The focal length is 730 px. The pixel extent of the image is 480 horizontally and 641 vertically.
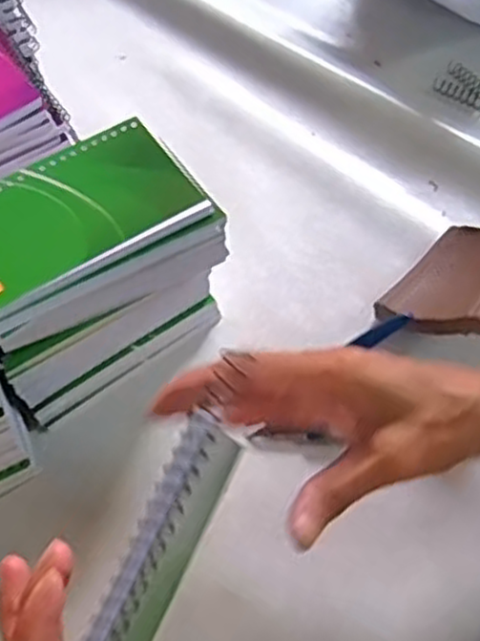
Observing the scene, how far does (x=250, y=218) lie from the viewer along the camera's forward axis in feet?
1.784

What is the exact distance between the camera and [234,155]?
0.584 metres

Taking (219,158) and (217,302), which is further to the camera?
(219,158)

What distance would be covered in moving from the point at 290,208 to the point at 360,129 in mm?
100

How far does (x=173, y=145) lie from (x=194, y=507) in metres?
0.348

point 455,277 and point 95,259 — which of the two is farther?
point 455,277

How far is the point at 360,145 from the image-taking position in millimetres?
571

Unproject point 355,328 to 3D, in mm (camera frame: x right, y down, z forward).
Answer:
(77, 4, 493)

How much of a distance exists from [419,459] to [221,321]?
20.9cm

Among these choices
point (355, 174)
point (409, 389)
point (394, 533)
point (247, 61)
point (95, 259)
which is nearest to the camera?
point (409, 389)

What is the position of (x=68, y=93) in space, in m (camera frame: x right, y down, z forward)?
(-0.154, -0.202, 0.633)

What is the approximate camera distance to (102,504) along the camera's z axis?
47.5 centimetres

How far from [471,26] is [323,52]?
0.456 feet

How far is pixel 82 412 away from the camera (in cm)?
48.2

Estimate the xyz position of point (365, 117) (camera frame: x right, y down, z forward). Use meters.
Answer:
(0.105, -0.169, 0.587)

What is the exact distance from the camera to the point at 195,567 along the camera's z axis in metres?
0.419

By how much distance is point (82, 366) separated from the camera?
18.35 inches

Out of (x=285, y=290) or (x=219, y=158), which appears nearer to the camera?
(x=285, y=290)

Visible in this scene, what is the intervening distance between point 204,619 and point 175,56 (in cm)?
46.3

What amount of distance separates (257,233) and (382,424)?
9.40 inches

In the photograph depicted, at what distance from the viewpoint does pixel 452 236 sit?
0.498 meters

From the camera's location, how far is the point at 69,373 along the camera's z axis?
46.2 centimetres

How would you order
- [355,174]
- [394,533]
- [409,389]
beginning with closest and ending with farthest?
[409,389] → [394,533] → [355,174]
